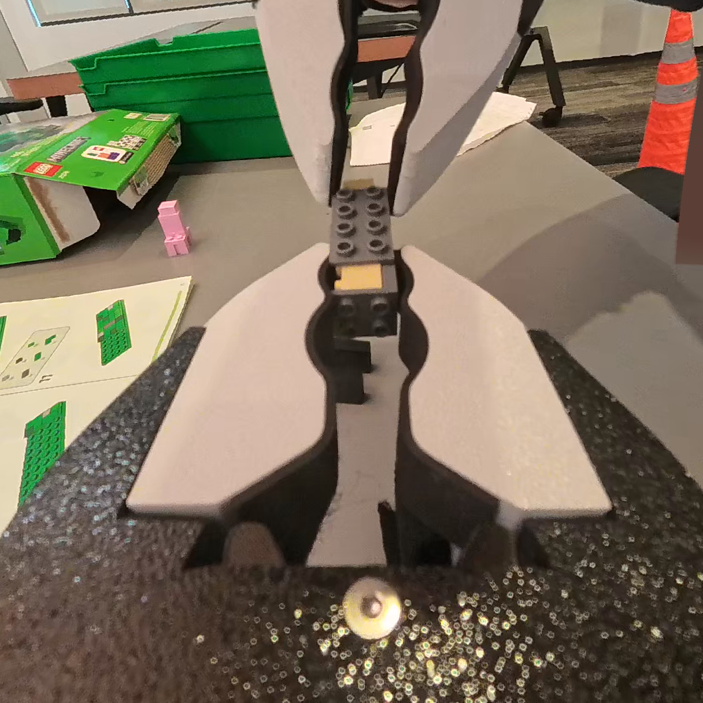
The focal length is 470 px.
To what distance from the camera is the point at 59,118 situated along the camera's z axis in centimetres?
49.1

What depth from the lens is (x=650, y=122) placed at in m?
1.469

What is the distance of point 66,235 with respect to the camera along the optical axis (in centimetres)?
39.2

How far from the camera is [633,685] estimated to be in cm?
4.9

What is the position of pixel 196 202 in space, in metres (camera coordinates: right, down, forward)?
(-0.157, -0.156, 0.462)

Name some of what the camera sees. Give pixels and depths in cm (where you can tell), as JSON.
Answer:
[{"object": "orange cone", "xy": [676, 100]}, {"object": "tan-faced block", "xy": [356, 278], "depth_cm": 11.0}, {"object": "small dark grey Lego assembly", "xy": [359, 228], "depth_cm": 12.0}, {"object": "grey table", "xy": [562, 269], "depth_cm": 30.7}]

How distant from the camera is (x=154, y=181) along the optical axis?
1.385ft

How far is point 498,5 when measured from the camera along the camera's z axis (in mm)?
103

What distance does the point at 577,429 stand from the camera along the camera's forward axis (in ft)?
0.249

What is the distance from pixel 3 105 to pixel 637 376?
3.711 ft

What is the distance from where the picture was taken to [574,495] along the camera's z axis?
0.067m

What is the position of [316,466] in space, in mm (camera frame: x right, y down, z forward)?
(-5, 16, 74)
